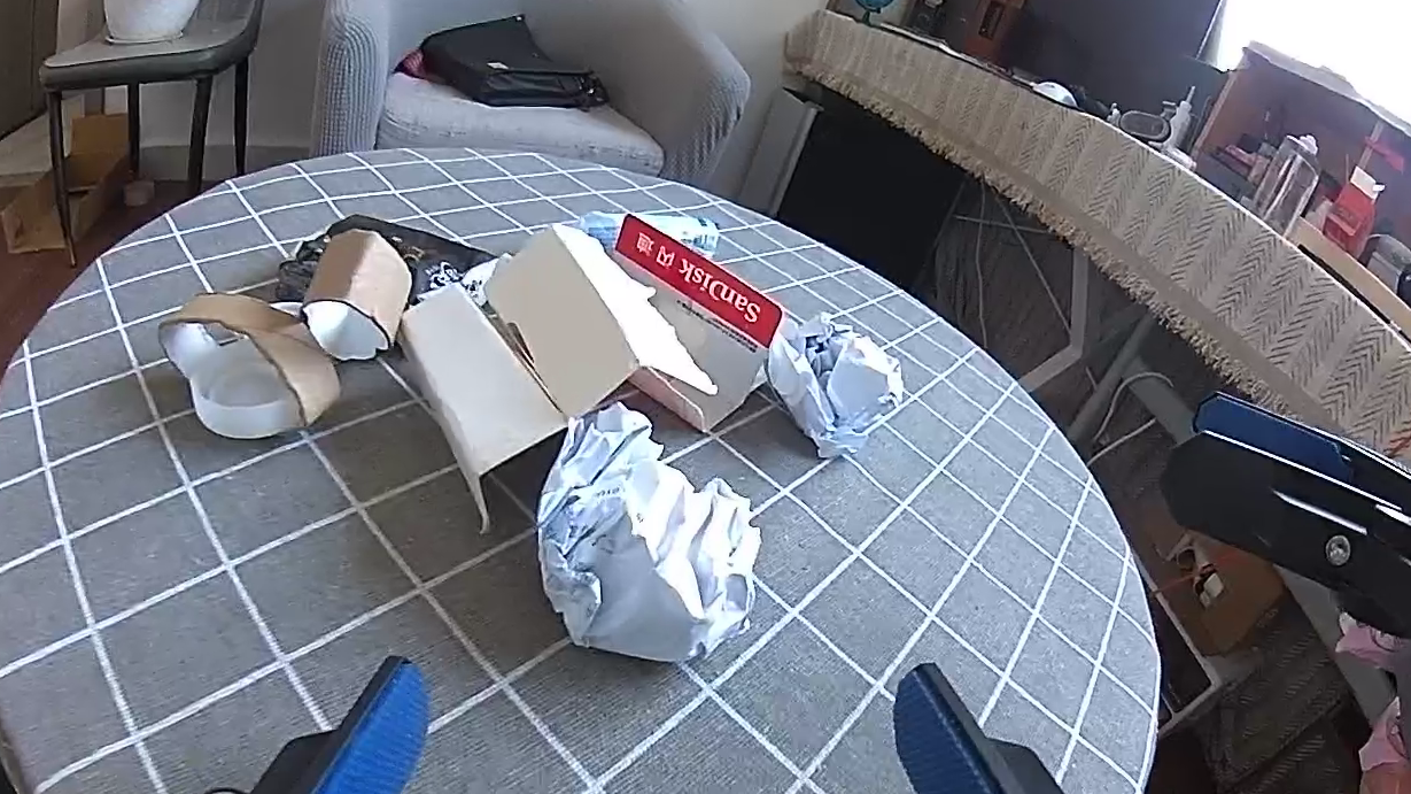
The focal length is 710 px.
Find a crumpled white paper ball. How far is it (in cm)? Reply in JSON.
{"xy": [652, 541], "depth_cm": 15.3}
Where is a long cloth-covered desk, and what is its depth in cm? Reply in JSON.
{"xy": [1123, 179], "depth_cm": 72.2}
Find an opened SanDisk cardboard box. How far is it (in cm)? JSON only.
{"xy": [595, 329], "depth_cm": 17.9}
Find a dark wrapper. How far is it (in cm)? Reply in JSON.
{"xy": [432, 257], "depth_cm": 25.4}
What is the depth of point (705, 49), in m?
1.042
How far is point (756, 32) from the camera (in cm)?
146.9
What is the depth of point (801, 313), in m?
0.353
